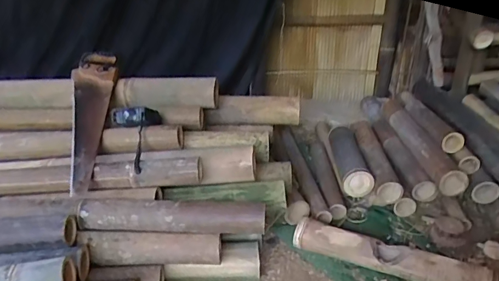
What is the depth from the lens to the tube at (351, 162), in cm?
118.3
